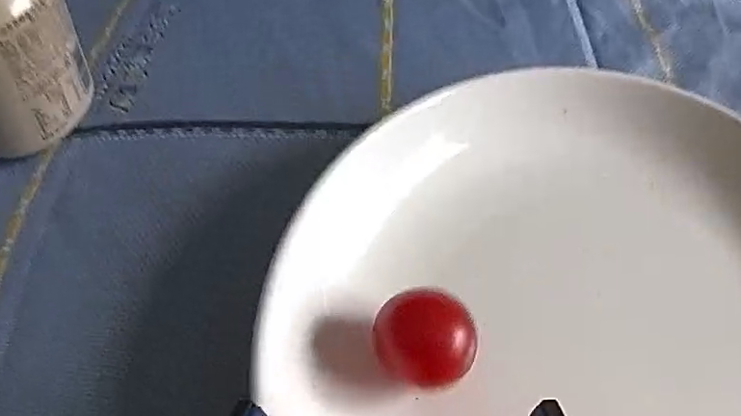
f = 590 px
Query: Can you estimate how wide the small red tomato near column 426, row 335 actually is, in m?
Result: About 0.030 m
